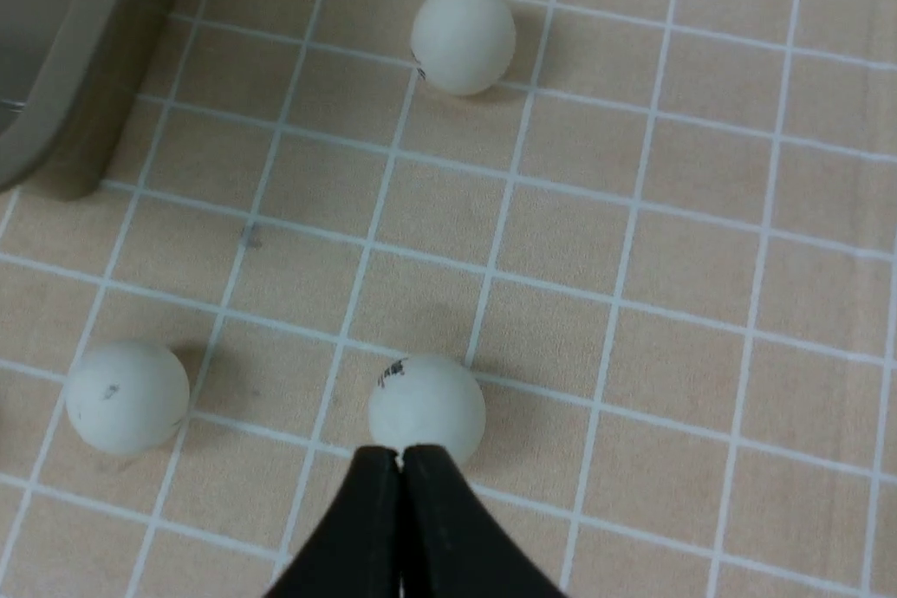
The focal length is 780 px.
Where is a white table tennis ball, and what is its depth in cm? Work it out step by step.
Location: (463, 31)
Endpoints: (414, 20), (511, 58)
Apparent size = √((511 - 414)² + (58 - 20)²) = 104 px
Actual size ≈ 3.9 cm
Distance = focal length × actual size / apparent size = 780 × 3.9 / 104 = 29.2 cm
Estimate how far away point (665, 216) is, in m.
0.30
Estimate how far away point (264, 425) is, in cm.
28.8
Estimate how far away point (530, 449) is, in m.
0.28
